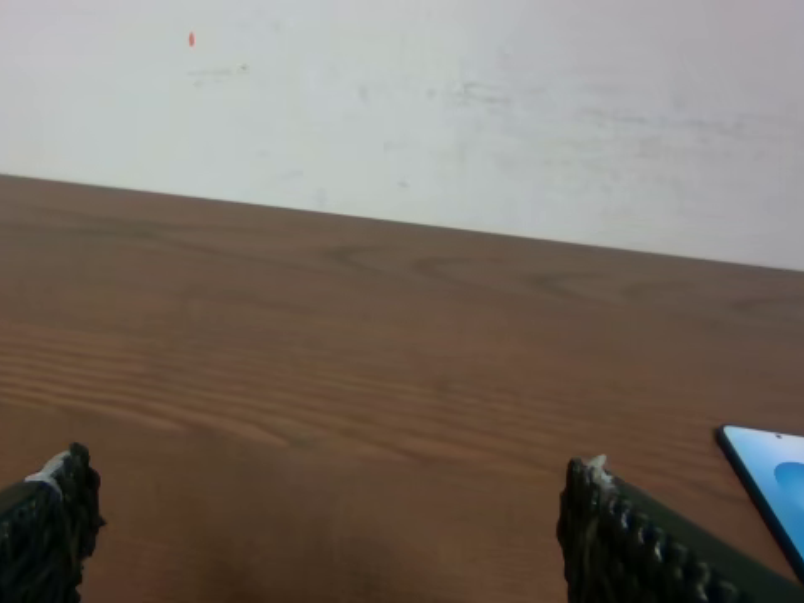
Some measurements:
(1) side-to-side offset of the phone from fingertips
Options: right: 28.1 cm | left: 28.1 cm
Solution: right: 28.1 cm
(2) If we only count the gripper's forward direction, how far is the phone from the fingertips?
Options: 4.0 cm | 8.3 cm | 17.5 cm
Solution: 17.5 cm
